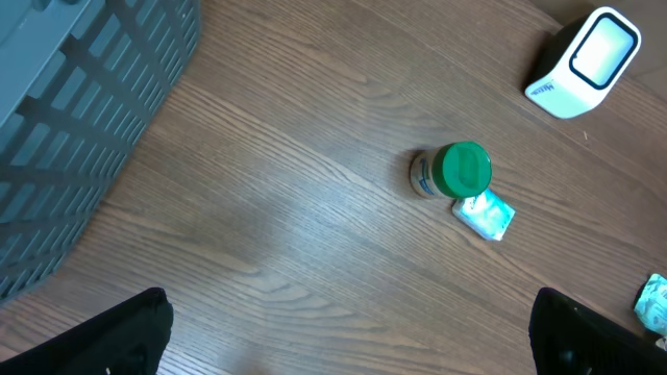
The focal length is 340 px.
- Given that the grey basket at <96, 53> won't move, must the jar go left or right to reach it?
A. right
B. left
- B
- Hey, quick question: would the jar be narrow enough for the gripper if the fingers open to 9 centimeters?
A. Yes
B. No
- A
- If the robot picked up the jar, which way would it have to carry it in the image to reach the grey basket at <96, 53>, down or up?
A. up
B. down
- A
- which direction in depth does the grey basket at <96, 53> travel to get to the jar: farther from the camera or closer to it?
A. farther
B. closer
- A
